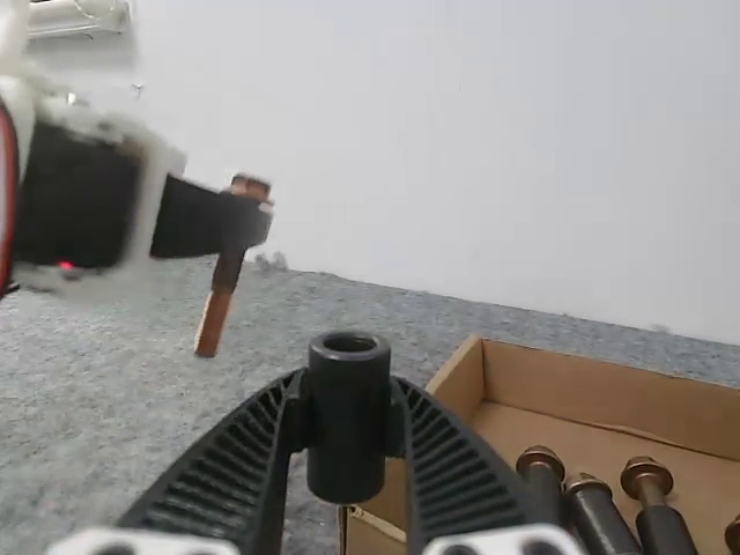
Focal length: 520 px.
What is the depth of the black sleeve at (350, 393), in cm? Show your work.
Actual size ≈ 3.8 cm
Opposite edges: (349, 330), (352, 503)
Apparent size = √((352 - 349)² + (503 - 330)²) = 173 px
Depth = focal length · actual size / apparent size = 520 · 3.8 / 173 = 11.4 cm
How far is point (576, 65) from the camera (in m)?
0.37
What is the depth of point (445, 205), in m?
0.44
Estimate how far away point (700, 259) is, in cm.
36.8
